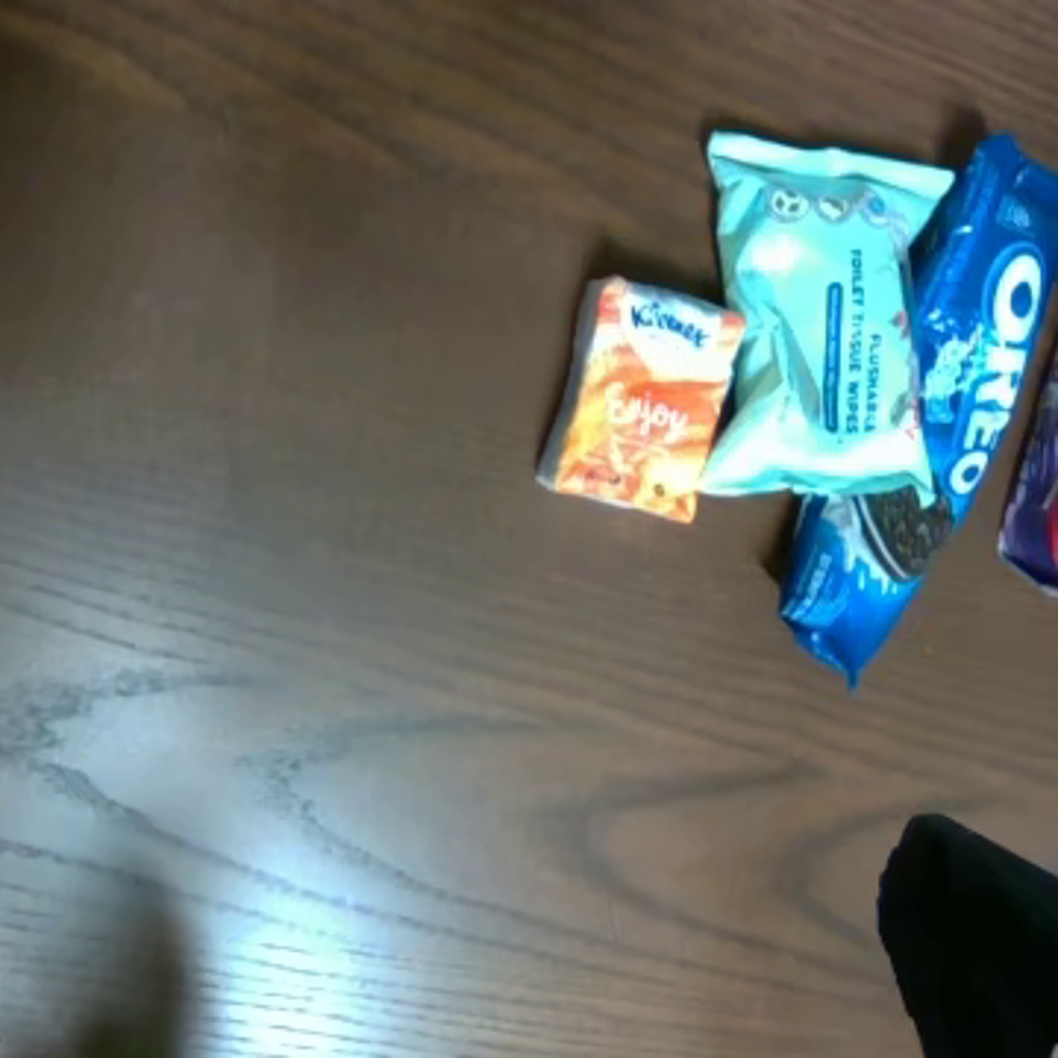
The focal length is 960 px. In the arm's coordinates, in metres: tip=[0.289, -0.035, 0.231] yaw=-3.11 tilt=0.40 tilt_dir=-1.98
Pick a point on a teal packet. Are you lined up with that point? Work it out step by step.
Teal packet: at (824, 210)
Spot straight below the gripper: (297, 559)
Gap right in the image ≈ 0.168 m
Gap up in the image ≈ 0.119 m
Image right, in the arm's axes = (cos(yaw), sin(yaw)) = (cos(-3.11), sin(-3.11)) = (-1.000, -0.032)
Image up, in the arm's axes = (-sin(yaw), cos(yaw)) = (0.032, -1.000)
Move = gap right × image right + gap up × image up = 0.168 × (-1.000, -0.032) + 0.119 × (0.032, -1.000) = (-0.164, -0.124) m
Goal = tip + move = (0.289, -0.035) + (-0.164, -0.124) = (0.125, -0.159) m
Distance to move = √((-0.164)² + (-0.124)²) = 0.206 m
Lined up (within 0.02 m)? 0.206 ≥ 0.02, so no
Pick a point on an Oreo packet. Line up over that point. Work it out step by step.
Oreo packet: at (871, 539)
Spot straight below the gripper: (297, 559)
Gap right in the image ≈ 0.197 m
Gap up in the image ≈ 0.010 m
Image right, in the arm's axes = (cos(yaw), sin(yaw)) = (cos(-3.11), sin(-3.11)) = (-1.000, -0.032)
Image up, in the arm's axes = (-sin(yaw), cos(yaw)) = (0.032, -1.000)
Move = gap right × image right + gap up × image up = 0.197 × (-1.000, -0.032) + 0.010 × (0.032, -1.000) = (-0.197, -0.016) m
Goal = tip + move = (0.289, -0.035) + (-0.197, -0.016) = (0.092, -0.051) m
Distance to move = √((-0.197)² + (-0.016)²) = 0.198 m
Lined up already (within 0.02 m)? 0.198 ≥ 0.02, so no
